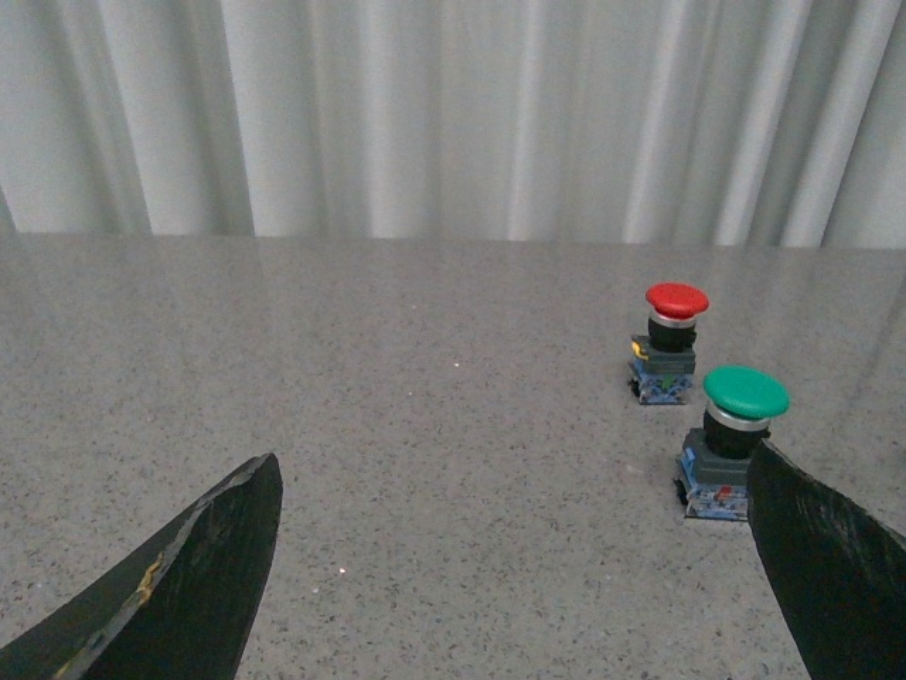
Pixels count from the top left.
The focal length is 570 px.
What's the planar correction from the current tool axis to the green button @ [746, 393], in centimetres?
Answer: 12.7 right; 7.8 down
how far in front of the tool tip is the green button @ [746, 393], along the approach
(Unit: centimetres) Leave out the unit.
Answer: 13.7
